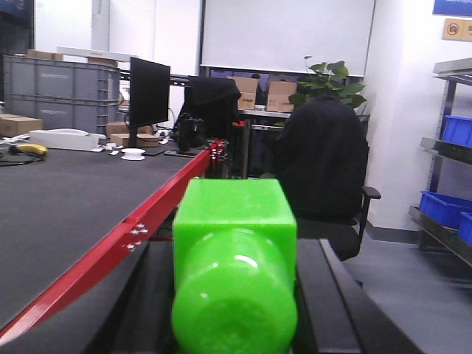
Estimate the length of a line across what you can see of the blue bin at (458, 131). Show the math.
Actual span ≈ 16.6 cm
Opposite edges: (456, 144), (461, 116)
Span in the image = √((461 - 456)² + (144 - 116)²) = 28 px
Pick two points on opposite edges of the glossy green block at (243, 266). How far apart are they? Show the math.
Actual span ≈ 2.9 cm
Opposite edges: (175, 266), (295, 266)
Span in the image = 295 - 175 = 120 px
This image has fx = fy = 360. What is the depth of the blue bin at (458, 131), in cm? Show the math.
Depth = focal length · actual span / span in the image = 360 · 16.6 / 28 = 213.4 cm
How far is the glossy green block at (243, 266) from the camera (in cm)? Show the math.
Depth = focal length · actual span / span in the image = 360 · 2.9 / 120 = 8.7 cm
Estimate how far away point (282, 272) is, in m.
0.08
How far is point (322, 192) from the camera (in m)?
2.17
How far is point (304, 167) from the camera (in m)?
2.21
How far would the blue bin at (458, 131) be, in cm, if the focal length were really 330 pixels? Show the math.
Depth = focal length · actual span / span in the image = 330 · 16.6 / 28 = 195.6 cm
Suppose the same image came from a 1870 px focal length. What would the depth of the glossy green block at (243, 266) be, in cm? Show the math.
Depth = focal length · actual span / span in the image = 1870 · 2.9 / 120 = 45.2 cm
